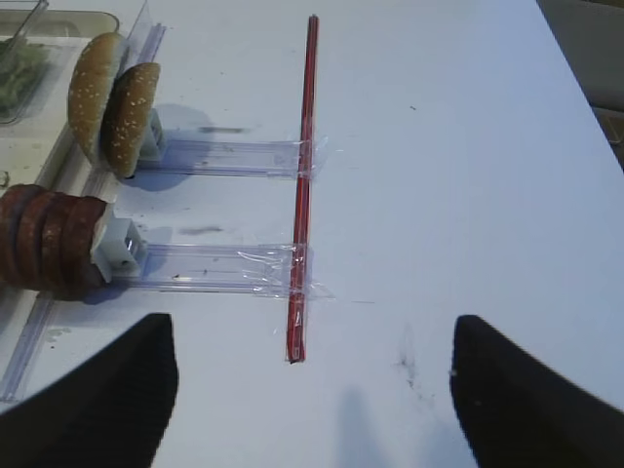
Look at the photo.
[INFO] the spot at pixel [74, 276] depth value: 10.6 in.
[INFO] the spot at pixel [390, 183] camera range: 14.2 in.
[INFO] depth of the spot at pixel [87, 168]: 14.3 in.
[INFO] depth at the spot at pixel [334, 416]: 10.2 in.
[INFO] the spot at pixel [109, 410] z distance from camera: 3.4 in.
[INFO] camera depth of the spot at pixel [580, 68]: 36.9 in.
